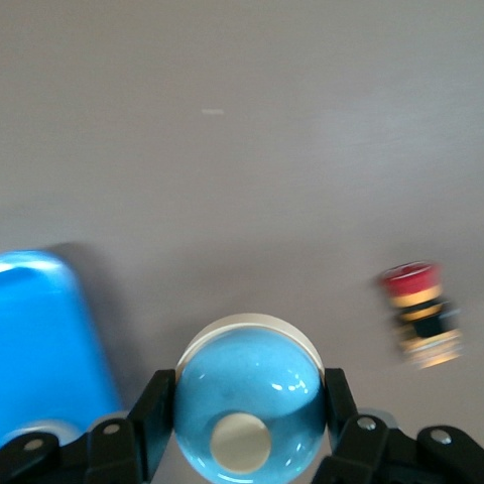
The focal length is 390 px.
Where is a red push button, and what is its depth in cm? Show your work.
Pixel: (418, 314)
Edges: (404, 265), (440, 363)
Size in the image = √((440 − 404)² + (363 − 265)²) = 104 px
Physical size ≈ 8.2 cm
Distance from the camera = focal length × physical size ÷ size in the image = 390 × 8.2 ÷ 104 = 30.7 cm
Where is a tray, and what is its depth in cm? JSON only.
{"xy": [20, 344], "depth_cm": 34.6}
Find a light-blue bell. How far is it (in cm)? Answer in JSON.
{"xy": [249, 398], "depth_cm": 12.7}
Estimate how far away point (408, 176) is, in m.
0.320
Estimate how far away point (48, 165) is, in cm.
33.3
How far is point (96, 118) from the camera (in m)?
0.327
